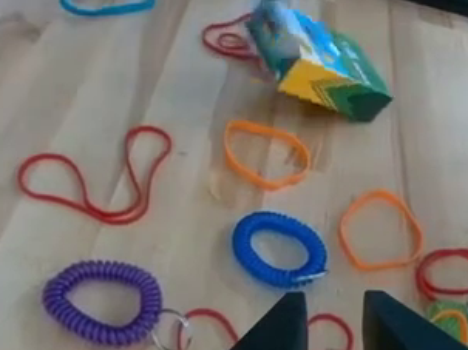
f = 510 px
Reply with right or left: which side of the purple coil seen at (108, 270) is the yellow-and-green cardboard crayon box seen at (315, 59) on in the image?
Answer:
Right
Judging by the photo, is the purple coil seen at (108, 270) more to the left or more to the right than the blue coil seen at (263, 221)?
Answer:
Left
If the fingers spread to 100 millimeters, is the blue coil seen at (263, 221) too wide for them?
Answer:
No
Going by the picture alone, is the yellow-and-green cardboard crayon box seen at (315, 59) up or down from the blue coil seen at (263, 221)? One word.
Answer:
Up
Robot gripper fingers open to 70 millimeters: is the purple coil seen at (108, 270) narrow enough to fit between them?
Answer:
Yes
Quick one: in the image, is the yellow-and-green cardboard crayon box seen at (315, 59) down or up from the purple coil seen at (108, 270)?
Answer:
Up
